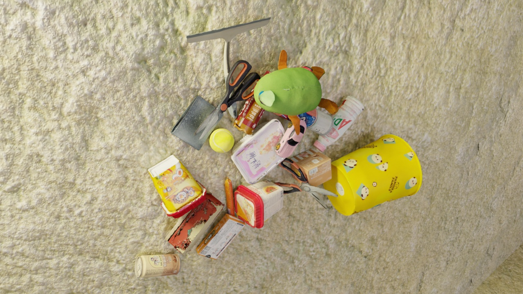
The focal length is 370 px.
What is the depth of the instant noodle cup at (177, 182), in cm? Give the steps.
Edge pixels: (161, 161), (190, 210)
Actual size parallel to the image plane ≈ 14.6 cm
Apparent size = √((190 - 161)² + (210 - 161)²) = 57 px
Distance from the camera = focal length · actual size / apparent size = 370 · 14.6 / 57 = 94.8 cm
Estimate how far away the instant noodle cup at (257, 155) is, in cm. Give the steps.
Edge pixels: (233, 162), (284, 129)
Actual size parallel to the image plane ≈ 17.5 cm
Apparent size = √((284 - 233)² + (162 - 129)²) = 61 px
Distance from the camera = focal length · actual size / apparent size = 370 · 17.5 / 61 = 106.1 cm
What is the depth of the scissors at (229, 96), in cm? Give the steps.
Edge pixels: (246, 61), (201, 139)
Actual size parallel to the image plane ≈ 22.6 cm
Apparent size = √((246 - 201)² + (139 - 61)²) = 90 px
Distance from the camera = focal length · actual size / apparent size = 370 · 22.6 / 90 = 92.9 cm
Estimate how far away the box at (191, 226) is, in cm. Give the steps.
Edge pixels: (214, 196), (174, 247)
Actual size parallel to the image plane ≈ 17.9 cm
Apparent size = √((214 - 174)² + (247 - 196)²) = 65 px
Distance from the camera = focal length · actual size / apparent size = 370 · 17.9 / 65 = 101.9 cm
